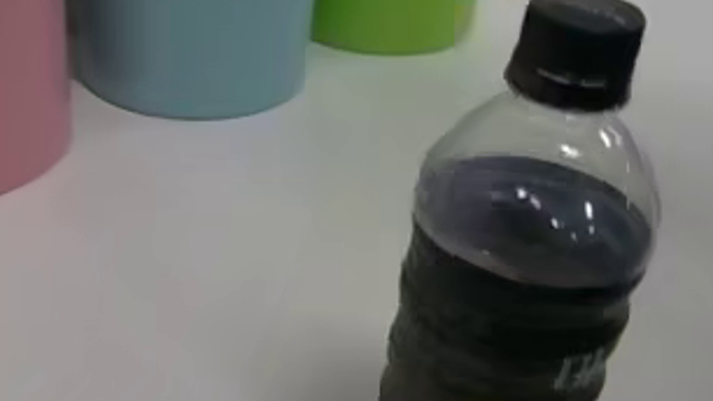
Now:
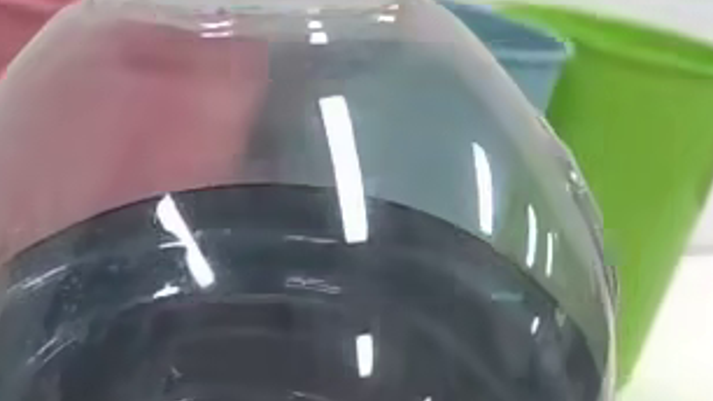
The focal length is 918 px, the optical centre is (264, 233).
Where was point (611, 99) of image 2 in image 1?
out of view
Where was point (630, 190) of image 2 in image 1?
out of view
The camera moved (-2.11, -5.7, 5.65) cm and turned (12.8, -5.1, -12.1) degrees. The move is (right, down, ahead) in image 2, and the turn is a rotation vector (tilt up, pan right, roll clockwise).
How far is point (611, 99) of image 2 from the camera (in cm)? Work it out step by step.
In image 1: out of view, so can't triangulate
Depth ~ 51.3 cm
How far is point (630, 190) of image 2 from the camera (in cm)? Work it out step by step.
In image 1: out of view, so can't triangulate
Depth ~ 53.4 cm
